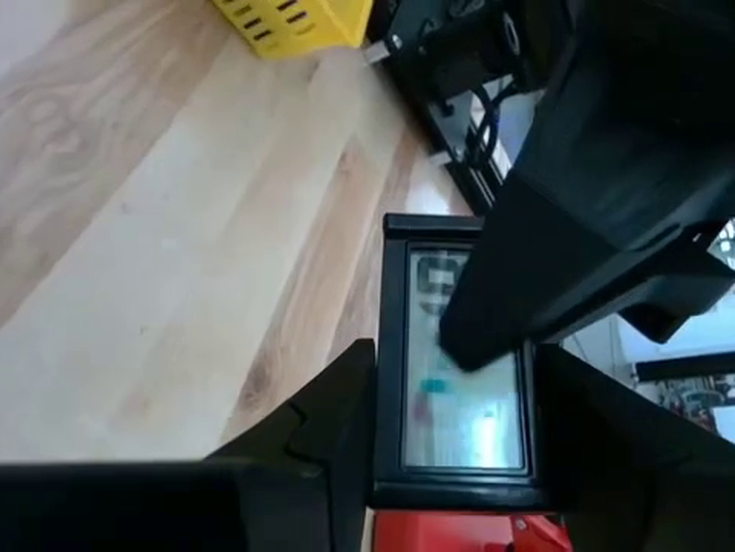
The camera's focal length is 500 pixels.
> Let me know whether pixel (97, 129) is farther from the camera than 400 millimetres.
no
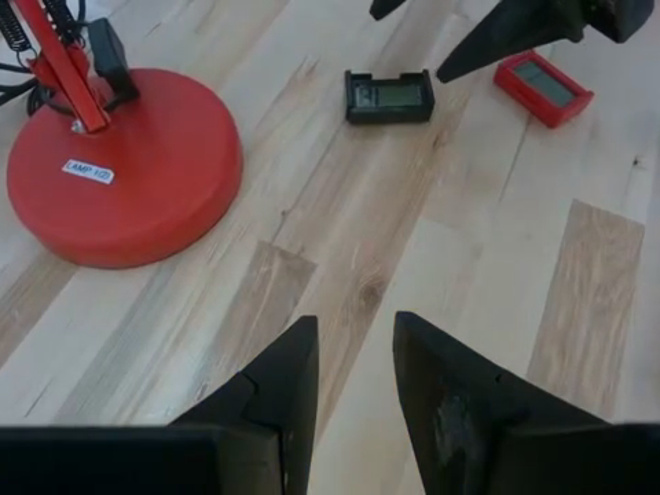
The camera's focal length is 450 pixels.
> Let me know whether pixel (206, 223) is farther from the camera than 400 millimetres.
no
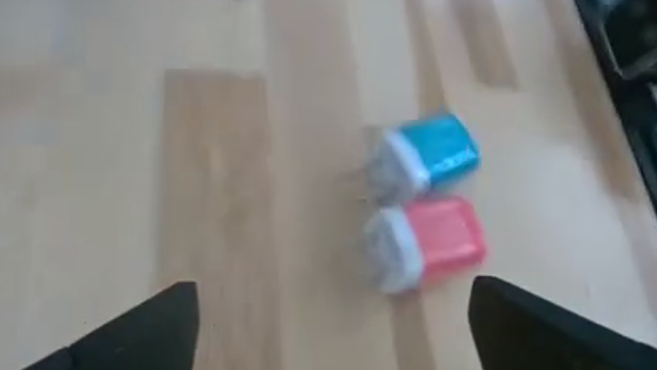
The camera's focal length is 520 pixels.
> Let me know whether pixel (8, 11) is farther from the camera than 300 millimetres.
no
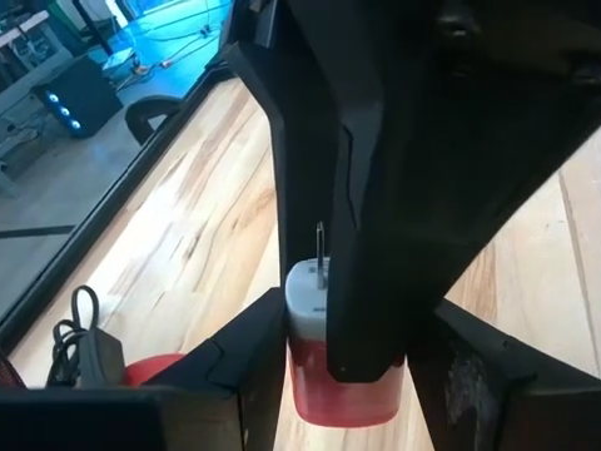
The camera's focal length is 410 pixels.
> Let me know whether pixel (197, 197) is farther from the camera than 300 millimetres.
yes
